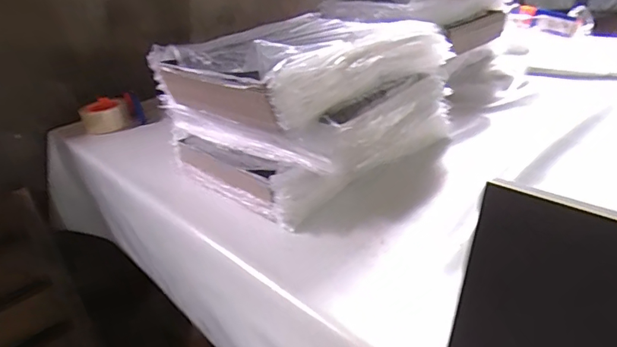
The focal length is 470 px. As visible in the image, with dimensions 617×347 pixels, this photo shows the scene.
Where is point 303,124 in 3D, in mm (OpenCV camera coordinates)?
(-7, -63, 603)

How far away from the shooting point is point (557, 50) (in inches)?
43.26

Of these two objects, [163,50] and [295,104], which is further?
[163,50]

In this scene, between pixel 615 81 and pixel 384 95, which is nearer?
pixel 384 95

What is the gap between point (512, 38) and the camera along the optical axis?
1.202 metres

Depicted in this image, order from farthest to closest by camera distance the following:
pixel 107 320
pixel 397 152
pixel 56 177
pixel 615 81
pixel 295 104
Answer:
1. pixel 107 320
2. pixel 56 177
3. pixel 615 81
4. pixel 397 152
5. pixel 295 104

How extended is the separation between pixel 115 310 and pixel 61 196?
31.9cm

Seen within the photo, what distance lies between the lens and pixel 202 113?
2.426ft

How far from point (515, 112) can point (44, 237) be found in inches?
41.60

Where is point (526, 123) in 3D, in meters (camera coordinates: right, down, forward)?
(0.395, -0.091, 0.831)

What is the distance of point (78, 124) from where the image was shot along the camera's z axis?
3.483 feet

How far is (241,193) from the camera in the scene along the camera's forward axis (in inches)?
26.92

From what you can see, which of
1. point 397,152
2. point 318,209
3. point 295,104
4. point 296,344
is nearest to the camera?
point 296,344

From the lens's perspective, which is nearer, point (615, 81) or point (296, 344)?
point (296, 344)

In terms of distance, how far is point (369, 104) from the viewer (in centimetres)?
65.5

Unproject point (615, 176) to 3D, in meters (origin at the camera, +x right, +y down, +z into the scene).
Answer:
(0.434, 0.004, 0.646)

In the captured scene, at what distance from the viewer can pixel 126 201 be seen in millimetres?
868

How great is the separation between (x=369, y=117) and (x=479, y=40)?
0.591m

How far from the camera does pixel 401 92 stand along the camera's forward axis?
2.299 feet

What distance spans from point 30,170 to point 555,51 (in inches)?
49.42

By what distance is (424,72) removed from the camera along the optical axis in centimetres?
76.8

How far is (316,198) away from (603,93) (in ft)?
2.179

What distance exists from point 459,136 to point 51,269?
959 millimetres
